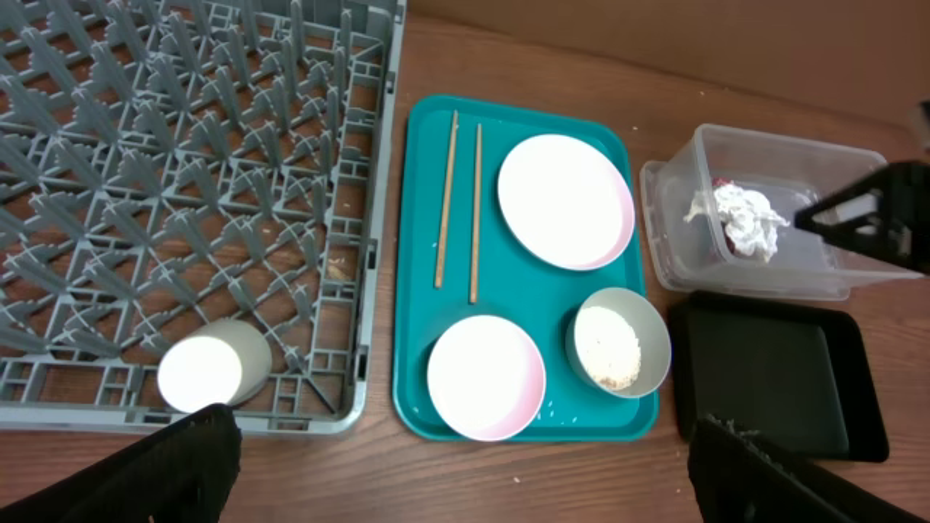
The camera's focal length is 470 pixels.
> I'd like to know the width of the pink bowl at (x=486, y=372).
Approximately 11.9 cm.
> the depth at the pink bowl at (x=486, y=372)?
Approximately 48.1 cm.
